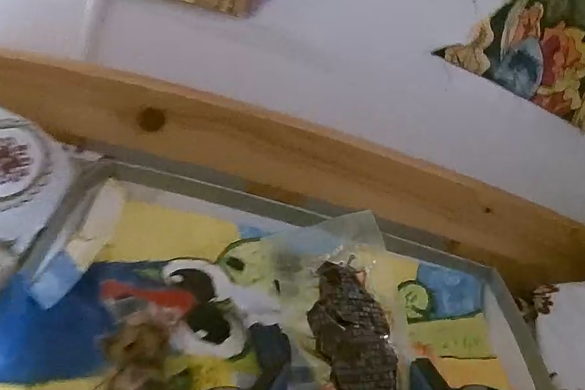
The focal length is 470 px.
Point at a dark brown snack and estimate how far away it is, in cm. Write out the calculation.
Pixel: (348, 322)
Opposite edges: (328, 361), (389, 330)
Span in the image = sqrt((389 - 328)^2 + (361 - 330)^2) = 68 px
Real span ≈ 2.4 cm
Distance = focal length * real span / span in the image = 470 * 2.4 / 68 = 16.6 cm
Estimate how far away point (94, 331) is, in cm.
23.2
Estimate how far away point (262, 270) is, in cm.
34.0
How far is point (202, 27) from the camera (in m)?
0.345
